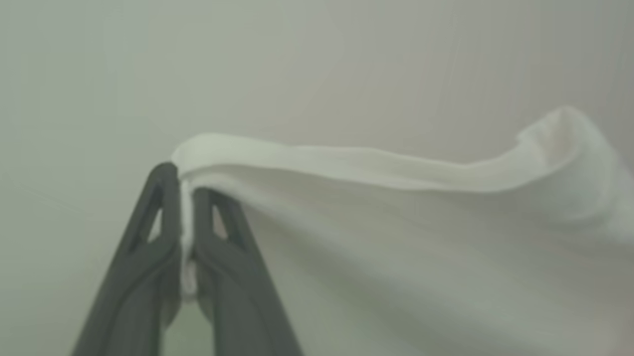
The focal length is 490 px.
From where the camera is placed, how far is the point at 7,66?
201 mm

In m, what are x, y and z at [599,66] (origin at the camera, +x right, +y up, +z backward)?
(0.144, 0.059, -0.282)

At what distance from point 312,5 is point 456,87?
0.274ft

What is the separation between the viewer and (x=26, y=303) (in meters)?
0.220

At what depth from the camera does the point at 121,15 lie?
214 millimetres

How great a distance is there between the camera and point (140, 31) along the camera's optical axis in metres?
0.219

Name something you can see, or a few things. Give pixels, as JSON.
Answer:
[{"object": "white sleeve", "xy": [451, 266]}]

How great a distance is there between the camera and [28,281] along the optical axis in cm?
21.8

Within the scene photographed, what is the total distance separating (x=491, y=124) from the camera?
0.265 m

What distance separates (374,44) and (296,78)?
4.4 cm

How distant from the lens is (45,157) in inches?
8.40

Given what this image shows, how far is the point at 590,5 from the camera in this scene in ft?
0.927

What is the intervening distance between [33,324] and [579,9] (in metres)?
0.324

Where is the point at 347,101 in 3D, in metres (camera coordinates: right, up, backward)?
(0.014, 0.037, -0.244)

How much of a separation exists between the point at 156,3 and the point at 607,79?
233 mm
